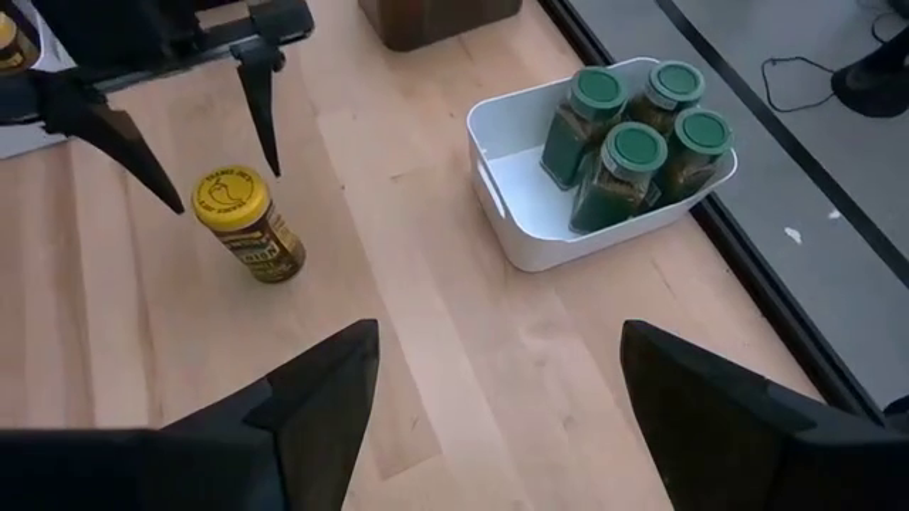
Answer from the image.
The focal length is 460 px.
1. Before approaching the lid at [702, 127], how far must I move horizontally and vertically to be lined up?
[A] left 17.3 cm, then down 2.7 cm
[B] left 17.3 cm, then up 2.7 cm
[C] right 17.3 cm, then up 2.7 cm
[D] right 17.3 cm, then down 2.7 cm
C
2. How far forward along the approach axis does the tray at [526, 203] sit relative to the gripper's fingertips?
[A] 32.9 cm
[B] 17.6 cm
A
3. If the end effector travels 10 cm straight along where it's pointed, does it stop short of the lid at [702, 127]?
[A] Yes
[B] No
A
4. How far left/right must the TCP travel to sit in line with the yellow-lidded spice jar at [232, 198]?
[A] right 16.1 cm
[B] left 16.1 cm
B
5. How much do the fingers need to go left or right to get in line with the tray at [526, 203]?
[A] right 5.6 cm
[B] left 5.6 cm
A
6. how far ahead along the gripper direction is the yellow-lidded spice jar at [232, 198]
[A] 38.9 cm
[B] 73.2 cm
[C] 20.7 cm
[D] 137.8 cm
C
